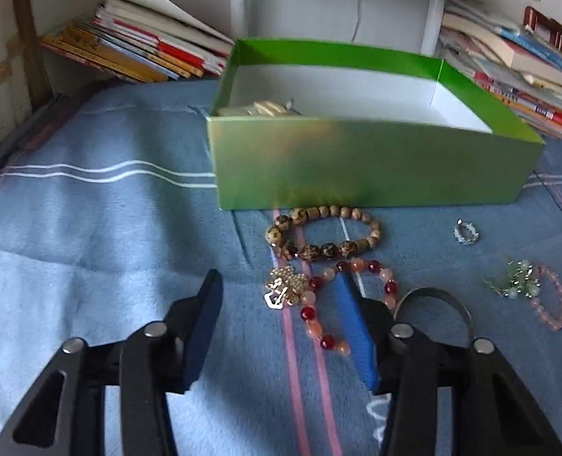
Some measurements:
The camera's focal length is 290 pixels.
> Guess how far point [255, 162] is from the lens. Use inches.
Roughly 6.6 inches.
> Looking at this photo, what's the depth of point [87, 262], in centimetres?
Looks like 16.2 centimetres.
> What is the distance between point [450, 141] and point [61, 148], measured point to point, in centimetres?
Close to 37.3 centimetres.
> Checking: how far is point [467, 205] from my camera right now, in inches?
I'd say 8.4 inches.
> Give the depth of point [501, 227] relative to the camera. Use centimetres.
Roughly 19.8 centimetres.
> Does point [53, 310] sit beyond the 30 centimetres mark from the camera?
No
